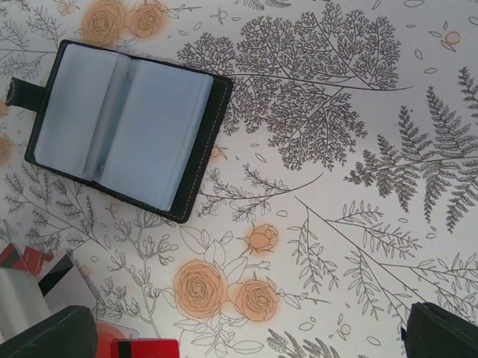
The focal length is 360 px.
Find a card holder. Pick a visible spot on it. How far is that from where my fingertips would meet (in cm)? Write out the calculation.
Where the fingertips would meet: pixel (253, 324), depth ≈ 9.5 cm
Card holder: pixel (130, 109), depth ≈ 25.5 cm
Forward = object depth - fingertip depth = 25.5 - 9.5 = 16.0 cm
Right of the fingertips ≈ -8.6 cm
Down from the fingertips ≈ -9.9 cm
Distance = √(forward² + right² + down²) = √(16.0² + (-8.6)² + (-9.9)²) = 20.7 cm
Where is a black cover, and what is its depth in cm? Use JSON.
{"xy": [27, 96], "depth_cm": 27.6}
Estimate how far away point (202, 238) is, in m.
0.241
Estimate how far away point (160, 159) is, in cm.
24.4
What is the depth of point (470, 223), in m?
0.193
